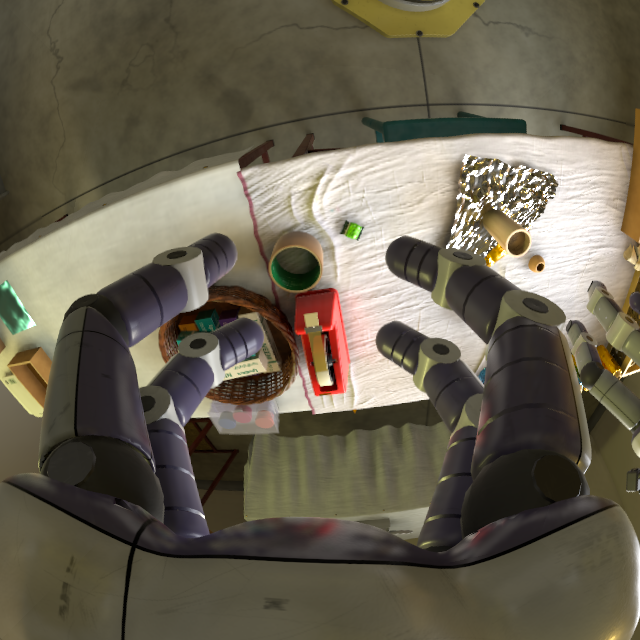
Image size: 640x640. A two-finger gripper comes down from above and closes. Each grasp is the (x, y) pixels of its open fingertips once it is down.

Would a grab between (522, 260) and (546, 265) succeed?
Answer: Yes

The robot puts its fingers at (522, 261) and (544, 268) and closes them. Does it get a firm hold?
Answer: Yes

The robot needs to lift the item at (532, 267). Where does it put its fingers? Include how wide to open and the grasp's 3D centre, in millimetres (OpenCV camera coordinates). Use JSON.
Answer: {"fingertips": [[522, 256], [547, 267]], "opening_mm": 72, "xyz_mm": [416, -112, 524]}

